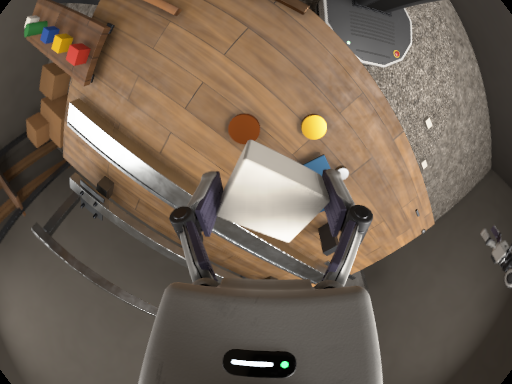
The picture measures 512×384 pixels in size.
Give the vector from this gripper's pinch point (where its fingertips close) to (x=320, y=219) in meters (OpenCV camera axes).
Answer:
(0.230, 0.105, 0.533)

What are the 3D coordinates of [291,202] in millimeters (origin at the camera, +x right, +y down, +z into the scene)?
(22, 6, 113)

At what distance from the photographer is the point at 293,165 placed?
12.1 centimetres

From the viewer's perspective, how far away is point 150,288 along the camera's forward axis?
5.106ft

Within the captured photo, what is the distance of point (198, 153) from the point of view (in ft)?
1.768

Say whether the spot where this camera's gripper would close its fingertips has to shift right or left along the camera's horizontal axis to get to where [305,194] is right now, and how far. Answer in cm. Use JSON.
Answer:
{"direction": "right", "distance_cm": 1.8}

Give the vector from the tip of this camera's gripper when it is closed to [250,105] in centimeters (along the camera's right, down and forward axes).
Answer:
(-2.5, -21.8, 30.7)

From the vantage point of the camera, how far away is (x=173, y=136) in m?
0.507

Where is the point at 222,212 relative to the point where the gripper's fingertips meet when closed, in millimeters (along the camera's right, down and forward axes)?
(-33, 16, -13)

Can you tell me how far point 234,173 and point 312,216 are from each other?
58 millimetres

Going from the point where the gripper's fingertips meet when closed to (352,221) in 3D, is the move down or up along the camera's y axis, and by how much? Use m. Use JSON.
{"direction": "down", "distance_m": 0.018}

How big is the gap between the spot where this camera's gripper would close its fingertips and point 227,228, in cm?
55.1

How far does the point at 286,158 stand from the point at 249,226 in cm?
5.3

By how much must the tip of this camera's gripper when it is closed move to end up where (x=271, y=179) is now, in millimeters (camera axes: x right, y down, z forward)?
(-2, -5, -32)

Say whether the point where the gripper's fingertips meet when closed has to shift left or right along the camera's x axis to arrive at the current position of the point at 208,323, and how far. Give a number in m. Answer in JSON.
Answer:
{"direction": "left", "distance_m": 0.025}

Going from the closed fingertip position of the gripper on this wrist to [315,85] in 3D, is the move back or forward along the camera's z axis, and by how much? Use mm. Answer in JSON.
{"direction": "forward", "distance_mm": 259}

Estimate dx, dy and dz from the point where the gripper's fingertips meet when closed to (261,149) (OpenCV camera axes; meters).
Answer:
(-0.008, -0.024, -0.020)

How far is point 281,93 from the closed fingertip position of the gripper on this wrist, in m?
0.374

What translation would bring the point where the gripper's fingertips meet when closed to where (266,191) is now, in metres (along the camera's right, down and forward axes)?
(-0.005, 0.002, -0.026)

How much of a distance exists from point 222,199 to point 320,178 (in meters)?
0.069
